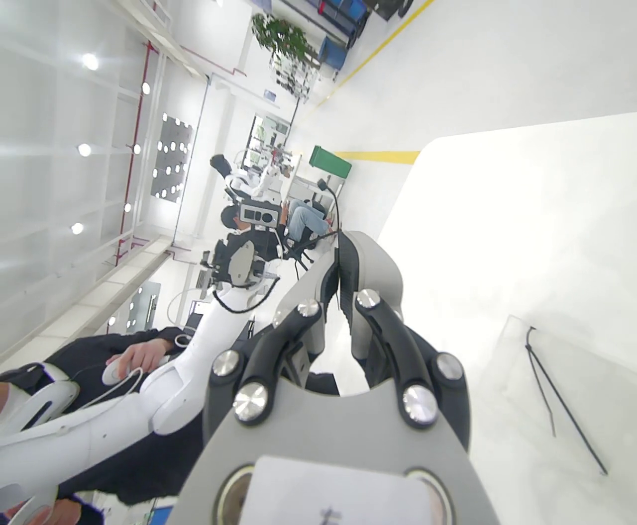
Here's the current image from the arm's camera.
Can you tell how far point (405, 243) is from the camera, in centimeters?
44.8 centimetres.

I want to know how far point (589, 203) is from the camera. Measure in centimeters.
22.4 centimetres.

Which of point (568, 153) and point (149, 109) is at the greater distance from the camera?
Point (149, 109).

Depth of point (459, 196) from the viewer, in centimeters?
36.8 centimetres.

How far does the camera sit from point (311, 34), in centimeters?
412.8 centimetres.

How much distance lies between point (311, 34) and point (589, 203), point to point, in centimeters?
556.5 centimetres.

